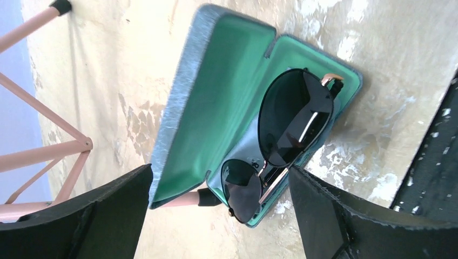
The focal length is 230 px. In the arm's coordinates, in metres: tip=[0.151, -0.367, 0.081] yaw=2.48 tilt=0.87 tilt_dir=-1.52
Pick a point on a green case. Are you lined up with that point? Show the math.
Green case: at (236, 56)
Where the gripper would land, going straight down: (253, 153)
Offset right in the picture ≈ -0.005 m
Offset up in the picture ≈ 0.072 m
Picture right, in the arm's axes = (cos(yaw), sin(yaw)) = (cos(2.48), sin(2.48)) = (-0.789, 0.614)
Picture up, in the arm's axes = (-sin(yaw), cos(yaw)) = (-0.614, -0.789)
Move = offset right * picture right + offset up * picture up = -0.005 * (-0.789, 0.614) + 0.072 * (-0.614, -0.789) = (-0.040, -0.060) m
Goal = tip + move = (0.151, -0.367) + (-0.040, -0.060) = (0.111, -0.427) m
Length of the move = sqrt((-0.040)^2 + (-0.060)^2) = 0.072 m
Lined up (within 0.02 m)? 0.072 >= 0.02, so no
